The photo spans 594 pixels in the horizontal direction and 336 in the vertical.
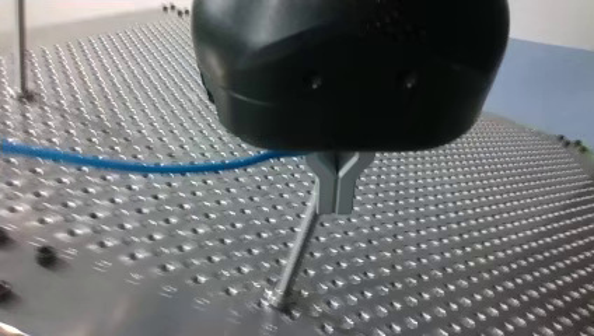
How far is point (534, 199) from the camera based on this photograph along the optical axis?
0.494 m

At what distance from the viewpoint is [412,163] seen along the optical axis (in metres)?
0.488

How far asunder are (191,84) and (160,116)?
0.354ft

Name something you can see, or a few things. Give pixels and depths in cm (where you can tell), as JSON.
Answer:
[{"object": "blue cable", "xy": [140, 167]}, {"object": "thin post", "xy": [293, 259], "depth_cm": 23.8}]

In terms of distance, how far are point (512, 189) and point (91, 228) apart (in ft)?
1.465

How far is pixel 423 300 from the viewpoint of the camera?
0.291 m

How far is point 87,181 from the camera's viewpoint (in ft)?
0.993

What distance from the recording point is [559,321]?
0.311 meters

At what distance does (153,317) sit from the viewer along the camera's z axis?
0.221 metres

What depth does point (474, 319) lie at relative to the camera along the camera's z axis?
0.944 ft

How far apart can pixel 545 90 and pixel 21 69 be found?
1.098 m

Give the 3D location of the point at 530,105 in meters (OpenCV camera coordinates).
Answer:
(0.560, -0.185, 1.047)

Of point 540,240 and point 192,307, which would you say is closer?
point 192,307

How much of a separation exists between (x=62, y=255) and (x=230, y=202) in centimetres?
12.1

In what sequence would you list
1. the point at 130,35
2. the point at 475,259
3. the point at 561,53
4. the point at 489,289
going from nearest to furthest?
1. the point at 489,289
2. the point at 475,259
3. the point at 130,35
4. the point at 561,53

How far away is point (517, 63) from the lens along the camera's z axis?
1.125m

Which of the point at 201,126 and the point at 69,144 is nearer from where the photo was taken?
the point at 69,144

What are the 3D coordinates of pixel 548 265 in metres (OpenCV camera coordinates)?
(0.217, 0.074, 0.376)
